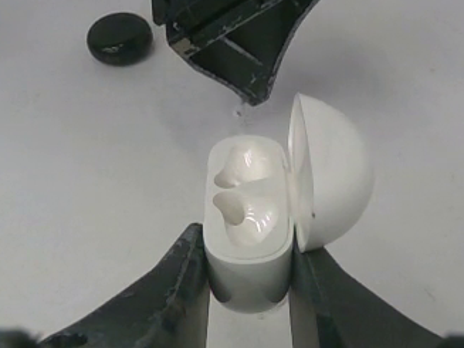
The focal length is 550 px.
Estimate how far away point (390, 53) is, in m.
0.414
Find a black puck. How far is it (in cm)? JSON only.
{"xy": [119, 37], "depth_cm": 40.5}
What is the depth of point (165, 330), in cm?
8.0
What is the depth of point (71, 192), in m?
0.339
